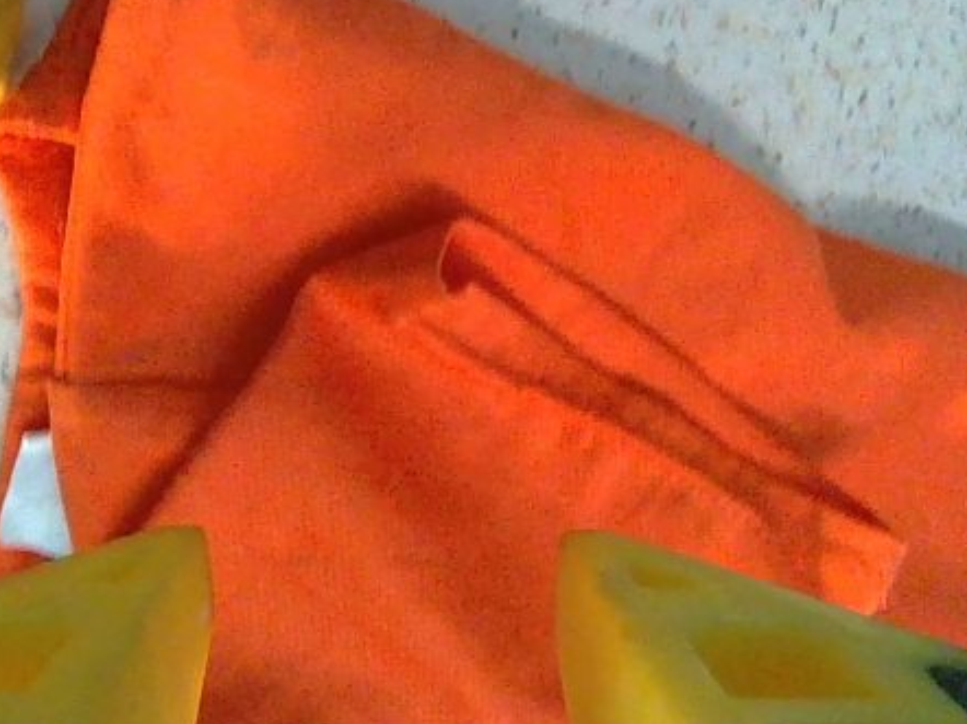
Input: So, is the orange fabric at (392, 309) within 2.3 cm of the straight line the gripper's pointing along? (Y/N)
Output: Y
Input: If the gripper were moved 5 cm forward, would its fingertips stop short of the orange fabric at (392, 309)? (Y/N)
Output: Y
